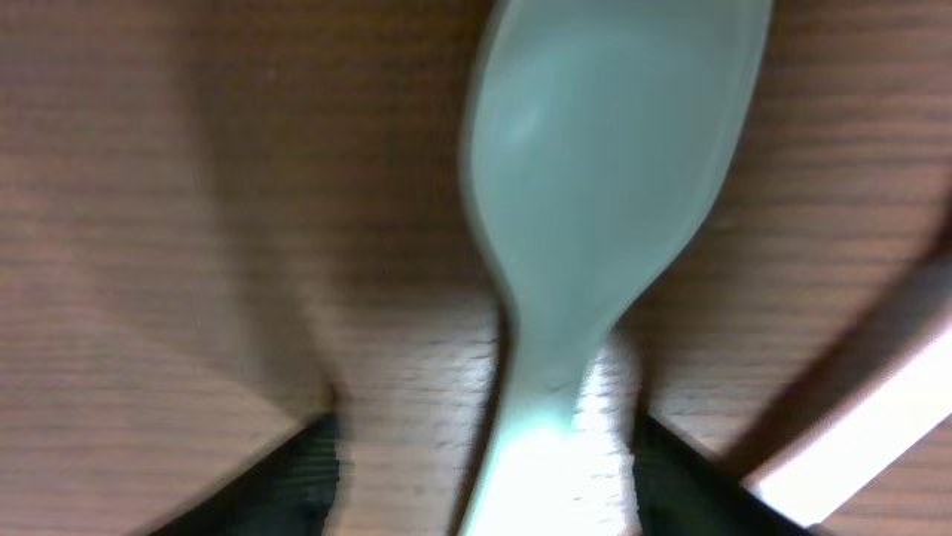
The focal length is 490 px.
* **range to the spoon from gripper tips:** 6.8 centimeters
